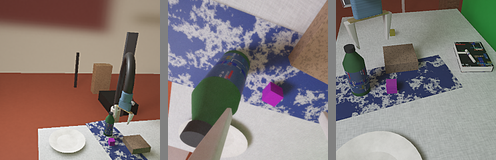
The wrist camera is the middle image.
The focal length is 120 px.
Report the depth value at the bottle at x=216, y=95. 14.5 cm
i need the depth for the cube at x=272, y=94 25.6 cm
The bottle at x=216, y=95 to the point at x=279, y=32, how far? 16.1 cm
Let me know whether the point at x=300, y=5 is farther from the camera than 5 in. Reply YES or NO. YES
